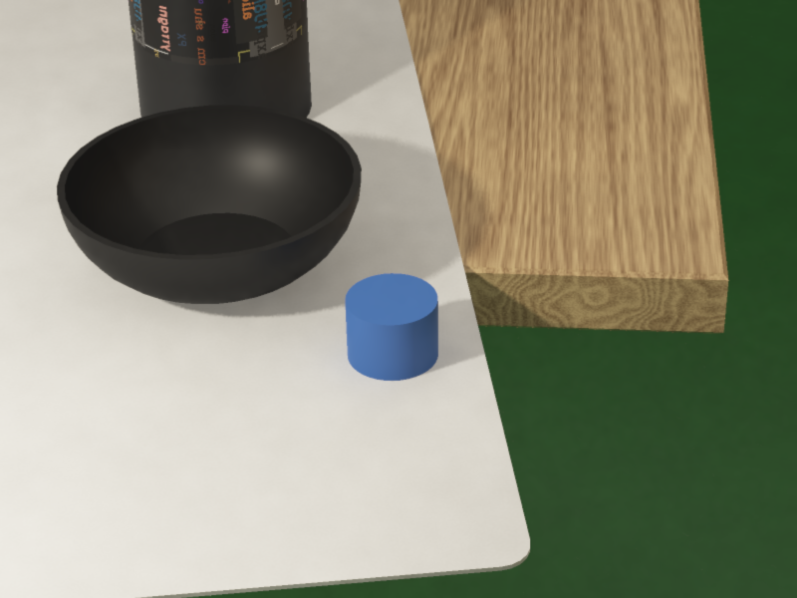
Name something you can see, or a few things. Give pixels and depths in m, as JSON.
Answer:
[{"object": "cylinder", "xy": [392, 326], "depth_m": 0.669}]

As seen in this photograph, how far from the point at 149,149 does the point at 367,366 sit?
0.490 ft

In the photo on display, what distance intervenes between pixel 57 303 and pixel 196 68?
13.1 centimetres

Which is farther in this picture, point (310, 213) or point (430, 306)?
point (310, 213)

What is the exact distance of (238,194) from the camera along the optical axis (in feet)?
2.539

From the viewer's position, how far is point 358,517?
62.1 cm

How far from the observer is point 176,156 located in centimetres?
77.4

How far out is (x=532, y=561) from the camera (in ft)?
6.000

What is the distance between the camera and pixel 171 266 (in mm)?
682

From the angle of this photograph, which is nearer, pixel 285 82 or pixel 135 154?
pixel 135 154

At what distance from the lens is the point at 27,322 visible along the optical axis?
0.717m

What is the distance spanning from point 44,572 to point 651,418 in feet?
4.780

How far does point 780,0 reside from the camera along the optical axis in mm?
2837

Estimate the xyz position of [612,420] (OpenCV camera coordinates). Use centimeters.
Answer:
(22.3, 12.6, 200.8)

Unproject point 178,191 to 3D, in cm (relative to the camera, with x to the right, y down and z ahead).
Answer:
(-8.8, -4.3, 77.2)

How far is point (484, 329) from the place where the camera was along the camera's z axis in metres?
2.150

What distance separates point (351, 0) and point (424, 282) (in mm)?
291
